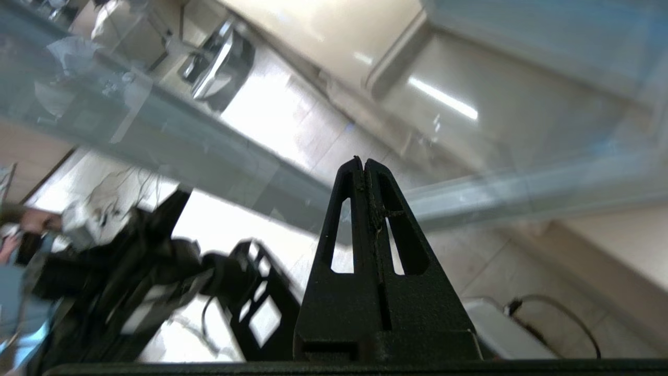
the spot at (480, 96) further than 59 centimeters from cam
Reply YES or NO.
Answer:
NO
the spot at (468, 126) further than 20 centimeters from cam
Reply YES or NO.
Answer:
YES
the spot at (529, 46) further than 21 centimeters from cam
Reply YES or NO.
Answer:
YES
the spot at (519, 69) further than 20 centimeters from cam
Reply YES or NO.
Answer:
YES
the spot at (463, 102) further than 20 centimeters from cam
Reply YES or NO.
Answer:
YES
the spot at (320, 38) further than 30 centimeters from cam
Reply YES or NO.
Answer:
YES
